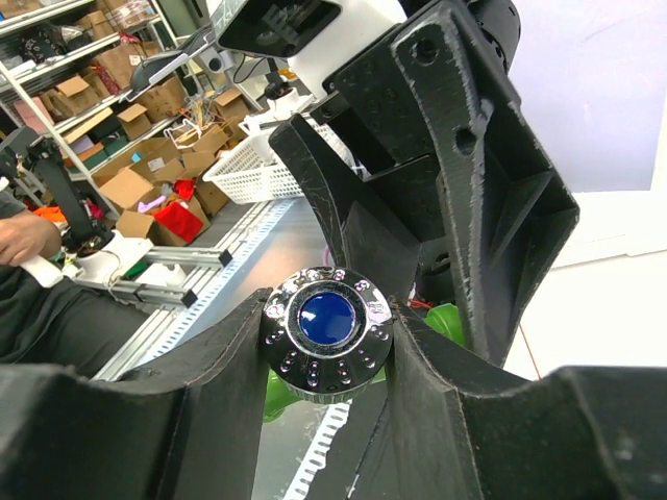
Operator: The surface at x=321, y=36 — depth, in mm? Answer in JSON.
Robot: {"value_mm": 172}
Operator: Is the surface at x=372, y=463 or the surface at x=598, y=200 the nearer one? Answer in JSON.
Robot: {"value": "surface at x=372, y=463"}
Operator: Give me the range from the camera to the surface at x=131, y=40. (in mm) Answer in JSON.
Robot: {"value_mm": 3567}
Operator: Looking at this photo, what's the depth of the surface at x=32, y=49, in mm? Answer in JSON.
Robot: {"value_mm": 3187}
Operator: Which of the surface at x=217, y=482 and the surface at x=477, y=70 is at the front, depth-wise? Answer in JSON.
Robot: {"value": "surface at x=217, y=482"}
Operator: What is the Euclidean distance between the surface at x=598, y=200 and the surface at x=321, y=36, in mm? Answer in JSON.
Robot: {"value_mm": 597}
